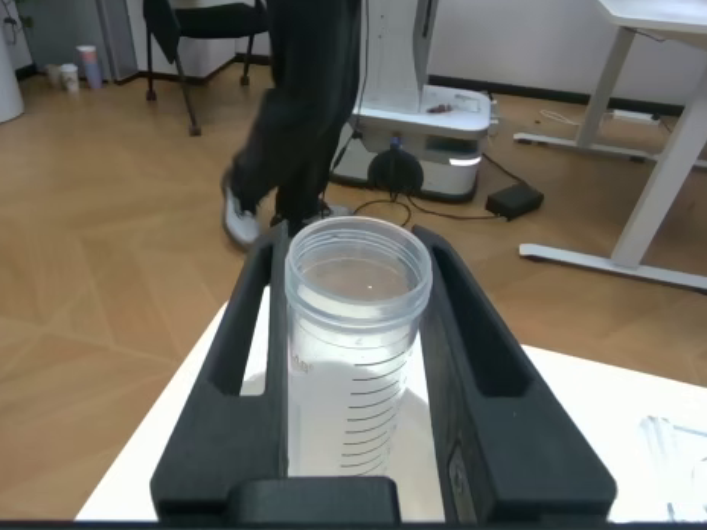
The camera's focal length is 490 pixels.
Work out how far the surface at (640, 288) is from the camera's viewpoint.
That's 1.534 metres.

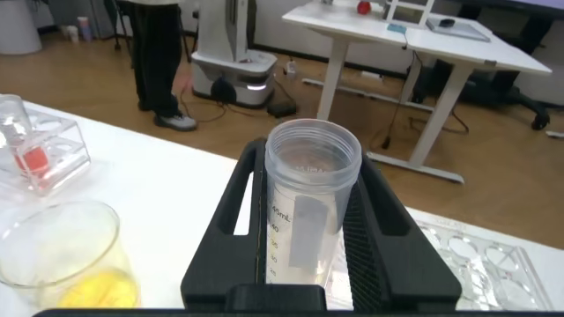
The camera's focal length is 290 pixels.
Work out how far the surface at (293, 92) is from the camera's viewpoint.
That's 2.397 metres.

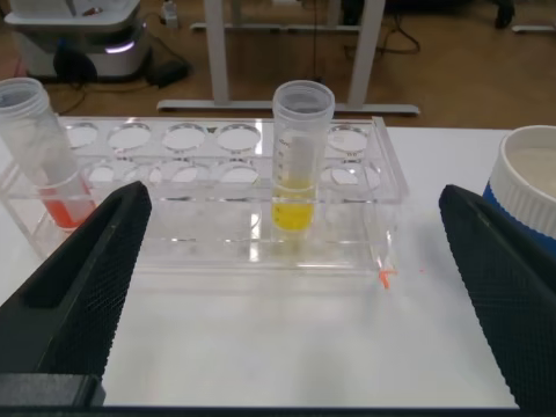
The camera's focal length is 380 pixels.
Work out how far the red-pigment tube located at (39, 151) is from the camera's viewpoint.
That's 0.204 metres.

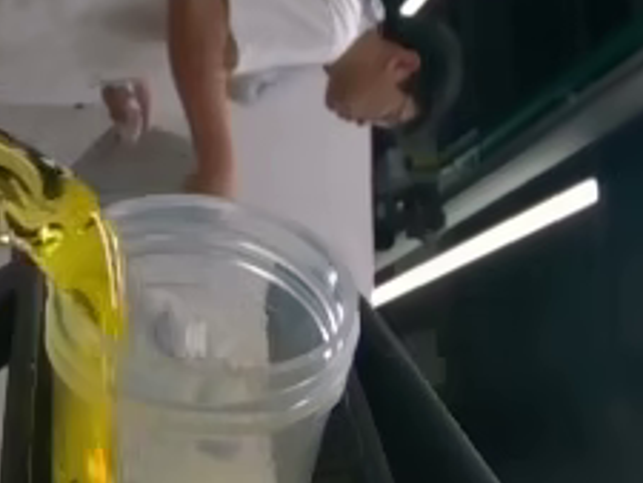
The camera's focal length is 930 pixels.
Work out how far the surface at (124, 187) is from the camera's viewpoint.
That's 1.932 metres.

